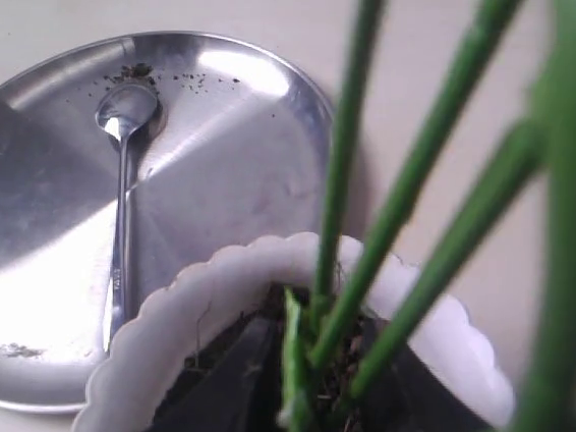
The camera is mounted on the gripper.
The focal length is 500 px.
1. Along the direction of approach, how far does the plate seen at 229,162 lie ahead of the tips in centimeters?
16.2 cm forward.
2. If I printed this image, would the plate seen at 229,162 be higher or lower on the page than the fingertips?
The plate seen at 229,162 is higher in the image.
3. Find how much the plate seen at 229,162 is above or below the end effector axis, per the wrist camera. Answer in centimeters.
Roughly 0.9 cm up.
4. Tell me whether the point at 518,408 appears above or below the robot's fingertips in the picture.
In the picture, the point at 518,408 is below the robot's fingertips.
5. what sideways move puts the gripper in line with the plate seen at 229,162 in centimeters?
It's 4.9 cm to the left.
